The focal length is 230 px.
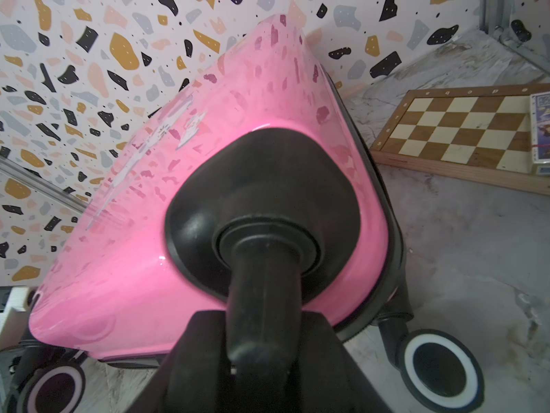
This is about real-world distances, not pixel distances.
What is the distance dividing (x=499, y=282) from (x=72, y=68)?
801 millimetres

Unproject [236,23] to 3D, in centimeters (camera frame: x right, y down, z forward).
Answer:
(-7.5, -32.3, 43.3)

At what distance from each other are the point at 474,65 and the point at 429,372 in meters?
0.418

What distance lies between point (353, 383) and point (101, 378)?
25.08 inches

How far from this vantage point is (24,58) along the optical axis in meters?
0.467

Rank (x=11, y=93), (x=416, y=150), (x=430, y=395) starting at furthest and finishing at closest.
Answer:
1. (x=11, y=93)
2. (x=416, y=150)
3. (x=430, y=395)

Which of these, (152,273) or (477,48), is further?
(477,48)

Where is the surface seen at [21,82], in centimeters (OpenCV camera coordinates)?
(-60.2, -27.5, 50.3)

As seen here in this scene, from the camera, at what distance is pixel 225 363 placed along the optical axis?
6.6cm

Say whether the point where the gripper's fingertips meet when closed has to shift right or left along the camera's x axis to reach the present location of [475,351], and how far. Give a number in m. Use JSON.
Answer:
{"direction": "right", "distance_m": 0.186}

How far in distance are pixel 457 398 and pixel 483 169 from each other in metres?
0.215

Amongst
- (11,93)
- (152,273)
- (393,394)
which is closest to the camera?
(152,273)

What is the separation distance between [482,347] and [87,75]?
0.782m

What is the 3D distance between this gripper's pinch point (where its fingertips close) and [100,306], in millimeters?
119

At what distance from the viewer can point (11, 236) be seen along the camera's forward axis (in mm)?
646

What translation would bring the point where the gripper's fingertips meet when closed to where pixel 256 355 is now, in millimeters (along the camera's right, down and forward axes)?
(1, -15, -36)

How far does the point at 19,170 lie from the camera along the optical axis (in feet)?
2.236

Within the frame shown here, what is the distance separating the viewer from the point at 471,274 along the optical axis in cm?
25.2

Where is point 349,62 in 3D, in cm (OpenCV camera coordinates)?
(15.2, -27.6, 48.8)

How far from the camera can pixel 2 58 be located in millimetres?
465

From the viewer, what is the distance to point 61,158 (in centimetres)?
66.7

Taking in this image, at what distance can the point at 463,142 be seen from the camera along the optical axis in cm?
29.4

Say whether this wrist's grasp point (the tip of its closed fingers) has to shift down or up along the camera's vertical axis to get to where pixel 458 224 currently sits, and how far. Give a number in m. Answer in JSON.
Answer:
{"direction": "up", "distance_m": 0.031}

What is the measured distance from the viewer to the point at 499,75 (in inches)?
13.72

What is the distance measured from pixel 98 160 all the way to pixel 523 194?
0.914 metres

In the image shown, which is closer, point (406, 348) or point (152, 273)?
point (152, 273)

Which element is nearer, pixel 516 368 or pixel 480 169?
pixel 516 368
